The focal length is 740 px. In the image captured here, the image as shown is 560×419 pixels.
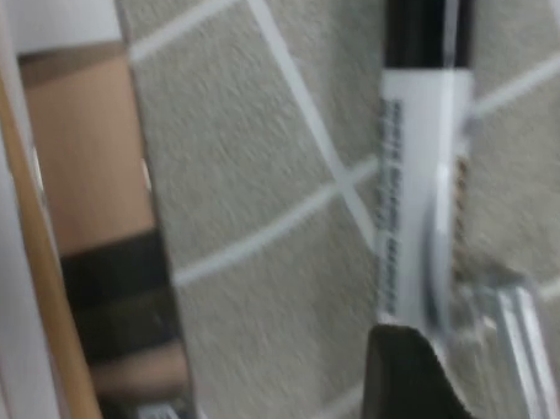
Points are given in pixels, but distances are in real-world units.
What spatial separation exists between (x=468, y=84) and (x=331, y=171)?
0.092 ft

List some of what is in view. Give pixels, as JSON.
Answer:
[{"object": "clear pen", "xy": [511, 342]}]

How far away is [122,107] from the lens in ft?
0.430

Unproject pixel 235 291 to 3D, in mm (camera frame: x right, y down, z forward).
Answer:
(-8, 16, 141)

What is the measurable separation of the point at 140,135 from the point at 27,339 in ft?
0.133

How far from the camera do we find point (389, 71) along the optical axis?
0.130 m

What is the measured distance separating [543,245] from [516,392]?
3.0 cm

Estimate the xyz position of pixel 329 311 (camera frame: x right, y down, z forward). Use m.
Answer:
(0.009, 0.020, 0.144)

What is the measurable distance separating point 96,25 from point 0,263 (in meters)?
0.044

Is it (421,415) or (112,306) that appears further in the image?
(112,306)

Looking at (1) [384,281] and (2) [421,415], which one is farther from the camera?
(1) [384,281]

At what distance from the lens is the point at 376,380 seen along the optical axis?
9.5cm

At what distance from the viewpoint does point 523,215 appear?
0.143 meters

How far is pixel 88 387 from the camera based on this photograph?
13.2 cm

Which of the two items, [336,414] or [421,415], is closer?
[421,415]

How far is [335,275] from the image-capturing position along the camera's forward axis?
142mm

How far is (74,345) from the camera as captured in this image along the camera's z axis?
130 millimetres

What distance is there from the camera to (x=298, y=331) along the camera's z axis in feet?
0.472
